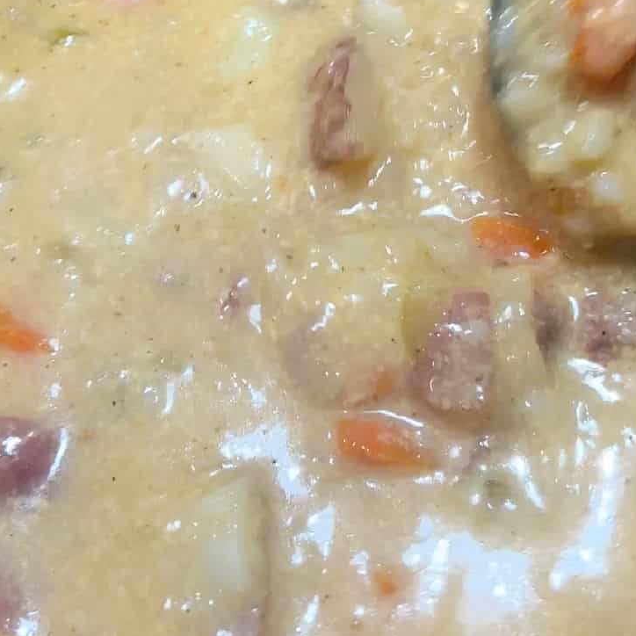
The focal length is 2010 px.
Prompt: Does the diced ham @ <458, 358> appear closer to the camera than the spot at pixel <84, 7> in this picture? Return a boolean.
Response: True

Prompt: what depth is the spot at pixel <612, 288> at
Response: 0.321m from the camera.

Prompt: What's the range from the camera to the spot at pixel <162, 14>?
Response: Roughly 0.359m from the viewpoint.

